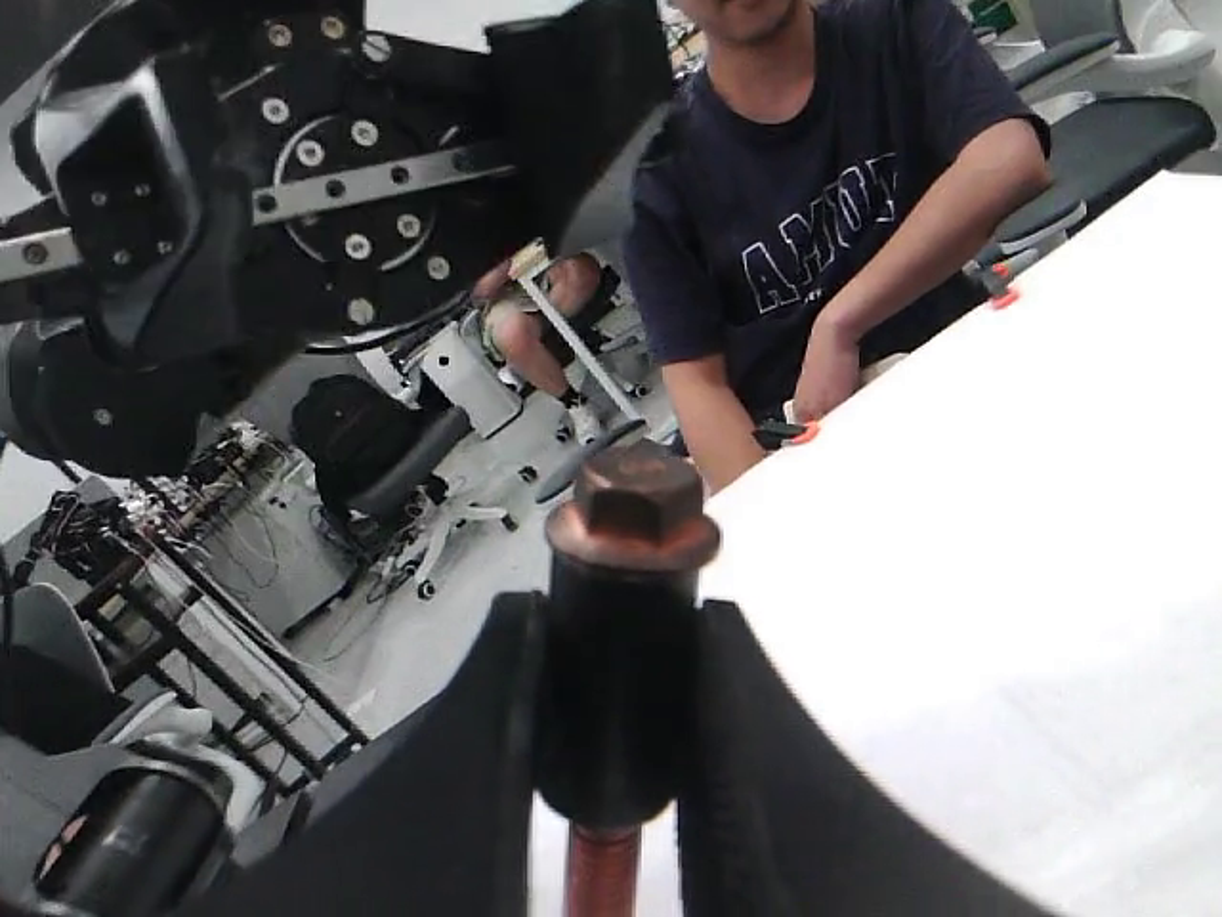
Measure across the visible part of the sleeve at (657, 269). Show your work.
Real span ~ 7.7 cm
Opposite edges: (629, 279), (700, 256)
Span in the image = sqrt((700 - 629)**2 + (279 - 256)**2) = 75 px
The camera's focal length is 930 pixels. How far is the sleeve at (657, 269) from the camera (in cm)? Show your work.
Depth = focal length * real span / span in the image = 930 * 7.7 / 75 = 95.5 cm
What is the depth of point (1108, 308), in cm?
55.7
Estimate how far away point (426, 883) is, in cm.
6.6
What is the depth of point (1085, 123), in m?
1.476
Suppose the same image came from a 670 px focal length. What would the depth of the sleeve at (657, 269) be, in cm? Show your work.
Depth = focal length * real span / span in the image = 670 * 7.7 / 75 = 68.8 cm
